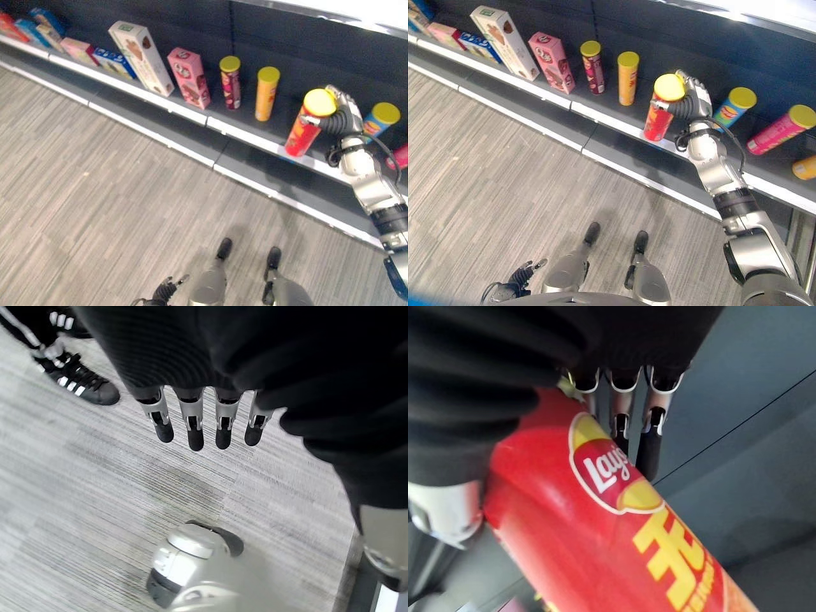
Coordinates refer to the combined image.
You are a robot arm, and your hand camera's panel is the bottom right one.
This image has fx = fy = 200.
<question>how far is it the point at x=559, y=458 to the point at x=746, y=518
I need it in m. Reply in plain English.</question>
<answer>Taking depth into account, the point at x=559, y=458 and the point at x=746, y=518 are 0.45 metres apart.</answer>
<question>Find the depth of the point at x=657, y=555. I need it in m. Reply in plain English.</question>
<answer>The depth of the point at x=657, y=555 is 0.07 metres.</answer>
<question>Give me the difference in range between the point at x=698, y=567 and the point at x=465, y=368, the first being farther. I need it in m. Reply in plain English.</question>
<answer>The depth of the point at x=698, y=567 minus the depth of the point at x=465, y=368 comes out to 0.04 metres.</answer>
